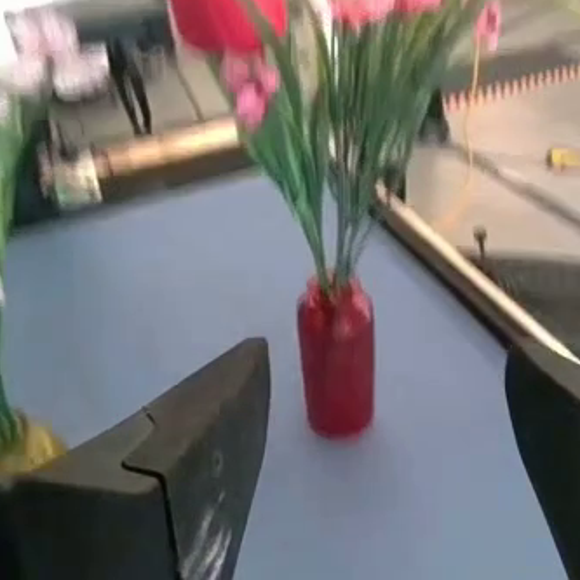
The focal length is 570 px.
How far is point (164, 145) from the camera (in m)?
0.832
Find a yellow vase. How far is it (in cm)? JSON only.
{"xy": [39, 448], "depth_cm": 32.6}
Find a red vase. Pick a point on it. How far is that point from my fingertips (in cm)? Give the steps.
Where the fingertips would meet: at (391, 367), depth ≈ 10.9 cm
Red vase: at (333, 319), depth ≈ 36.0 cm
Forward = object depth - fingertip depth = 36.0 - 10.9 = 25.1 cm
Right of the fingertips ≈ -1.3 cm
Down from the fingertips ≈ 1.2 cm
Straight-line distance = √(forward² + right² + down²) = √(25.1² + (-1.3)² + 1.2²) = 25.2 cm
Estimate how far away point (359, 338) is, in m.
0.363
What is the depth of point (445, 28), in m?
0.265
